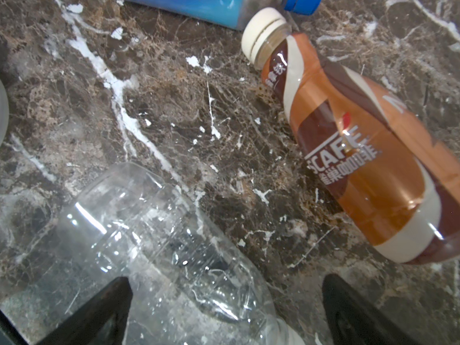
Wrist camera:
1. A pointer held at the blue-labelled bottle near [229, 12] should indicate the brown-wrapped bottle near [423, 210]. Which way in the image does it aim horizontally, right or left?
Right.
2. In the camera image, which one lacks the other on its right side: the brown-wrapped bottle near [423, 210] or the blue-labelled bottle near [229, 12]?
The brown-wrapped bottle.
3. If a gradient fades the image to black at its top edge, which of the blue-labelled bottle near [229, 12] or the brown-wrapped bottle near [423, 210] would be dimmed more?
The blue-labelled bottle.
